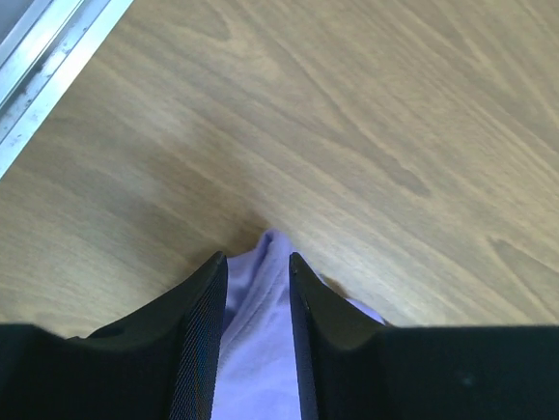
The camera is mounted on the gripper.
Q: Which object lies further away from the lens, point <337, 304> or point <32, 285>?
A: Point <32, 285>
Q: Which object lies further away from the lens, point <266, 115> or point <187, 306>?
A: Point <266, 115>
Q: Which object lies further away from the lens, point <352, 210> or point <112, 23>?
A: Point <352, 210>
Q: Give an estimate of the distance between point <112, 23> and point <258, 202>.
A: 106 mm
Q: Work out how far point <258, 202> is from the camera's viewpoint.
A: 192 mm
